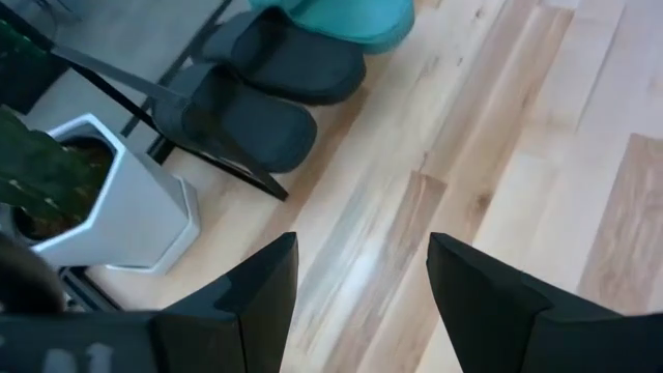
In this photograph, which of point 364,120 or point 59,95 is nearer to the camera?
point 364,120

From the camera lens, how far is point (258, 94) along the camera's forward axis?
1.223ft

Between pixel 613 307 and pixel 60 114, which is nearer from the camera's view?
pixel 613 307

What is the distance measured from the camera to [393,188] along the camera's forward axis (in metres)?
0.366

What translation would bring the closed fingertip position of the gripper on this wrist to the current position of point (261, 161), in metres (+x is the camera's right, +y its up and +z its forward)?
(-0.082, 0.047, 0.223)

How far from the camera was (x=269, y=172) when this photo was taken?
337 mm

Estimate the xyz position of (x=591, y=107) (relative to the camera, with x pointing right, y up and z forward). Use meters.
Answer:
(0.266, 0.085, 0.343)

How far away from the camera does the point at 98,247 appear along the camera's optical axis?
30.1 centimetres

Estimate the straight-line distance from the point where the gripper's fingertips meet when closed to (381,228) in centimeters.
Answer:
24.6

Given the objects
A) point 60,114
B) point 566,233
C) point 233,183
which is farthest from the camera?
point 60,114

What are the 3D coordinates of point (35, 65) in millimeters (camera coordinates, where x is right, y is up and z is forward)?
(-1942, 806, 2163)

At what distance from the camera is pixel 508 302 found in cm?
6.5

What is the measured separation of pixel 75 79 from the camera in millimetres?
2115

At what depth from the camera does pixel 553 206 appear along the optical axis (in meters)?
0.315

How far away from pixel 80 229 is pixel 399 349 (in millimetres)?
292

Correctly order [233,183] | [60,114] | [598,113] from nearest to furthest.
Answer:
1. [598,113]
2. [233,183]
3. [60,114]

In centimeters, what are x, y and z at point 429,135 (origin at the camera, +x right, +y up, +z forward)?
(10.8, 6.1, 37.9)

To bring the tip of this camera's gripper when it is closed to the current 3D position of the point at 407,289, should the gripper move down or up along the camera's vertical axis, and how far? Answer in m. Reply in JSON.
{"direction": "down", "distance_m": 0.077}

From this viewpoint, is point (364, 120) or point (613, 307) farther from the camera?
point (364, 120)

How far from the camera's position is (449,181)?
1.155 ft

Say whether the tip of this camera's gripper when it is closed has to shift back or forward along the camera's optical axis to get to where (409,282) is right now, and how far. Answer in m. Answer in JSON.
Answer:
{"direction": "forward", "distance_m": 0.214}

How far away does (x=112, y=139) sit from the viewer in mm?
307

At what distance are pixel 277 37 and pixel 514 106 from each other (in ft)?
0.937

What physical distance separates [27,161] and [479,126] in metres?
0.416

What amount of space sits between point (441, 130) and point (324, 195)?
0.496ft

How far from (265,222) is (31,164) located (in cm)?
21.3

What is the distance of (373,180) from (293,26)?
0.213m
